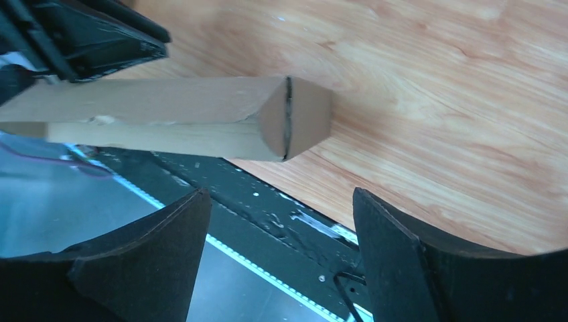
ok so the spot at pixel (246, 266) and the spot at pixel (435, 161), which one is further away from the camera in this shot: spot at pixel (246, 266)
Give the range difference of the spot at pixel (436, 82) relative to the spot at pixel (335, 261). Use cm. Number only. -6
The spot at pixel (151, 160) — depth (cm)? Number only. 47
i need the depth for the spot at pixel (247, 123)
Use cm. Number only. 18
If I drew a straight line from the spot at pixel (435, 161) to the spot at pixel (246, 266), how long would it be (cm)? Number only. 30
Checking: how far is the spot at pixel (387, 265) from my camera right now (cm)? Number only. 10
